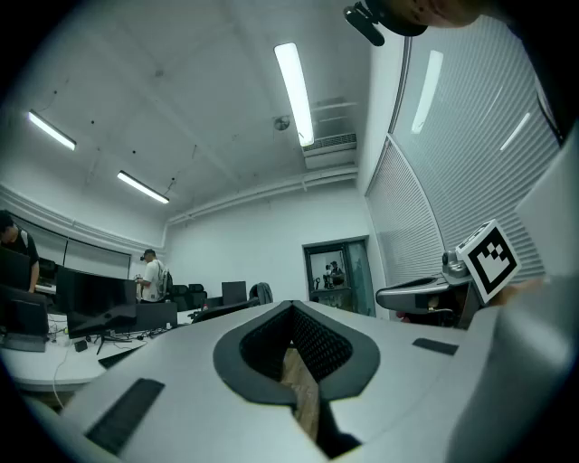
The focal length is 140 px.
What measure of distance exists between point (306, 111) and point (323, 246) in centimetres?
216.7

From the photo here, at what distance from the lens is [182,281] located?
2.96m

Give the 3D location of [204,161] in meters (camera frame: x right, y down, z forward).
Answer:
(-1.726, -1.452, 2.309)

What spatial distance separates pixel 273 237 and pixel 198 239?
212.6 cm

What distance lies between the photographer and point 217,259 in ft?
9.39

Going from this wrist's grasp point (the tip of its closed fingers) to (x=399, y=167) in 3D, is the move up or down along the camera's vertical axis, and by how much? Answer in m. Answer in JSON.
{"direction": "up", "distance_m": 0.704}

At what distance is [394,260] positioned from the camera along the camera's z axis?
1.47m

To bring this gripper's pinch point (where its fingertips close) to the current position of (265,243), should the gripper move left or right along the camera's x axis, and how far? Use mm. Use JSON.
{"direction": "left", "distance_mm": 483}

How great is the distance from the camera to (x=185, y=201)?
324.9cm

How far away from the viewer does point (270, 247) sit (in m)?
2.63

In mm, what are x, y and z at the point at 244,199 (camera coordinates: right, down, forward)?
(-930, -702, 2714)

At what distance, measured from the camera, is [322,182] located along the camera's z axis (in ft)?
7.63

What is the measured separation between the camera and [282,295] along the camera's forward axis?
7.612 ft

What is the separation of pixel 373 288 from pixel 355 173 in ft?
7.07

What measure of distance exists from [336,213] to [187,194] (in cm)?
373.7

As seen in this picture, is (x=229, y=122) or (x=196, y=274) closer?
(x=229, y=122)

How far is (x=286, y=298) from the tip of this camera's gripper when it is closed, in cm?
245.0

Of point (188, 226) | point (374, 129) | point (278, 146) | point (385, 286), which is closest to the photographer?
point (374, 129)

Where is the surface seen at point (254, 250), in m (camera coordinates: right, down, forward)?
(-0.702, 0.363, 2.692)

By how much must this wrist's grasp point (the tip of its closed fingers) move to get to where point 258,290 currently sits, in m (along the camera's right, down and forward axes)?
(-0.360, 0.600, 1.343)

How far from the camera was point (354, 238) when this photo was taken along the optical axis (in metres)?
2.33

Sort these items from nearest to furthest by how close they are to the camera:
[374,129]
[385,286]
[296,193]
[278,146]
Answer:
[374,129] < [385,286] < [278,146] < [296,193]

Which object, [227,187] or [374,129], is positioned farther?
[227,187]

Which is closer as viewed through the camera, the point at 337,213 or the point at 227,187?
the point at 337,213

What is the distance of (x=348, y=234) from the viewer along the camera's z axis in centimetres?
230.0

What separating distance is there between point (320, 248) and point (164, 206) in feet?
14.74

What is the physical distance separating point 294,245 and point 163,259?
414.1cm
